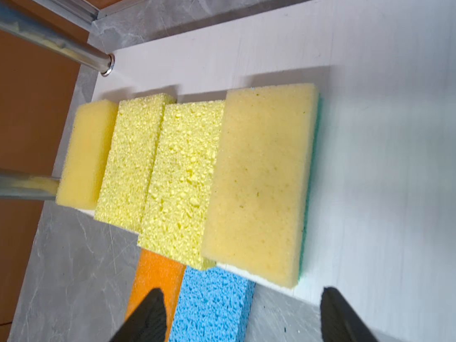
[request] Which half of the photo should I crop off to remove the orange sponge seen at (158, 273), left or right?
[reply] Left
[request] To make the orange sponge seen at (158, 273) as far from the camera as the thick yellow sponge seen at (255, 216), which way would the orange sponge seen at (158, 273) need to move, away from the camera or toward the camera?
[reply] Toward the camera
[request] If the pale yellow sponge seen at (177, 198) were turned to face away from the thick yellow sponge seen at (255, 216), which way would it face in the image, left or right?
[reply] Left
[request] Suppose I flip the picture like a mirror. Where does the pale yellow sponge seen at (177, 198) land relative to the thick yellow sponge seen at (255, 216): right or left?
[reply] Right
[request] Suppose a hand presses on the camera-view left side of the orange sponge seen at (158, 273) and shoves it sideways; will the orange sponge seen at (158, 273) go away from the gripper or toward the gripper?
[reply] Toward the gripper
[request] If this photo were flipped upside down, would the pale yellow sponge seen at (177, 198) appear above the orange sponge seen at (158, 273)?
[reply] No
